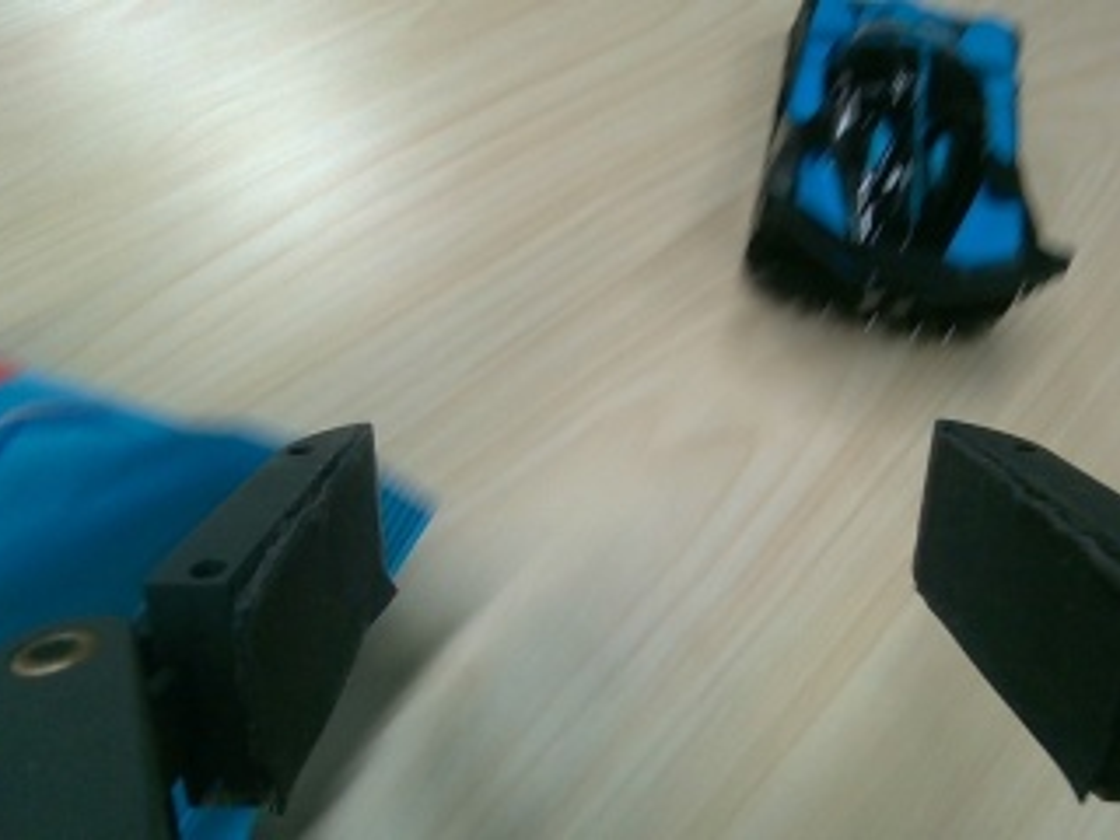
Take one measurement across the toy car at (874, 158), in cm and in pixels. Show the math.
True size ≈ 6.2 cm
Endpoints: (772, 138), (1022, 188)
Size in pixels = √((1022 − 772)² + (188 − 138)²) = 255 px
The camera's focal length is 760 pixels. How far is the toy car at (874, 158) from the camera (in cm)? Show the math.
Distance = focal length × true size / size in pixels = 760 × 6.2 / 255 = 18.5 cm
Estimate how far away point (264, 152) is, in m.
0.221
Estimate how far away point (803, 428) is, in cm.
17.6
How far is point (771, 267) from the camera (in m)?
0.196
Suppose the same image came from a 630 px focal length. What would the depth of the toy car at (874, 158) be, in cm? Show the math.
Distance = focal length × true size / size in pixels = 630 × 6.2 / 255 = 15.3 cm
